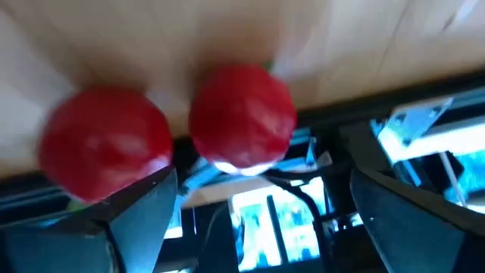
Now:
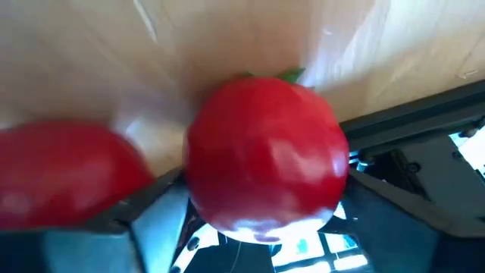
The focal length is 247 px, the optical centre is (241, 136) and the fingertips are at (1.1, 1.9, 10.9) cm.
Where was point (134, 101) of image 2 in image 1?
[161, 77]
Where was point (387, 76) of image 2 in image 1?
[330, 76]
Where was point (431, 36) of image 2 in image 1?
[355, 50]
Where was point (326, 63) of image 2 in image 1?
[290, 60]
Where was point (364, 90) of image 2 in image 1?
[315, 84]
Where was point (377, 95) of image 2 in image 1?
[324, 89]
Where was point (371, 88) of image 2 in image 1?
[320, 84]
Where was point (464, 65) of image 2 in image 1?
[378, 74]
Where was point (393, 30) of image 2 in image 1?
[332, 43]
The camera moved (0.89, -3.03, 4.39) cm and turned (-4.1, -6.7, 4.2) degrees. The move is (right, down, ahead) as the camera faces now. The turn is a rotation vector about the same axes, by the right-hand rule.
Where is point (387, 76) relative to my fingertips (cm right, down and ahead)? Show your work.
In image 1: (330, 76)
Lens distortion: small
With the camera's turn undone = (330, 76) rotated by (4.1, 6.7, -4.2) degrees = (361, 45)
Disparity in y = 45 - 76 = -31 px
Pixels from centre = 45 - 136 = -91 px
Depth = (focal length * move down - pixels from centre * move ahead) / disparity = (247 * (-3.03) - (-91) * 4.39) / (-31) = (-748.41 - (-399.49)) / (-31) = -348.92 / (-31) = 11.3 cm
Right of the camera = (x - centre x) * depth / focal length = (387 - 241) * 11.3 / 247 = 6.7 cm
Down from the camera = (y - centre y) * depth / focal length = (76 - 136) * 11.3 / 247 = -2.7 cm
From the fingertips = (right, down, depth) - fingertips = (6.7, -2.7, 11.3) - (1.1, 1.9, 10.9) = (5.6, -4.6, 0.4) cm
Would closing now pinch that exact spot? no
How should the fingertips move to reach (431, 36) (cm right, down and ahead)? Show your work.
In image 1: (355, 50)
Lens distortion: small
With the camera's turn undone = (355, 50) rotated by (4.1, 6.7, -4.2) degrees = (388, 13)
Disparity in x = 388 - 431 = -43 px
Pixels from centre = 388 - 241 = 147 px
Depth = (focal length * move right - pixels from centre * move ahead) / disparity = (247 * 0.89 - 147 * 4.39) / (-43) = (219.83 - 645.33) / (-43) = -425.5 / (-43) = 9.9 cm
Right of the camera = (x - centre x) * depth / focal length = (431 - 241) * 9.9 / 247 = 7.6 cm
Down from the camera = (y - centre y) * depth / focal length = (36 - 136) * 9.9 / 247 = -4.0 cm
From the fingertips = (right, down, depth) - fingertips = (7.6, -4.0, 9.9) - (1.1, 1.9, 10.9) = (6.5, -5.9, -1.0) cm
Would closing now pinch that exact spot? no
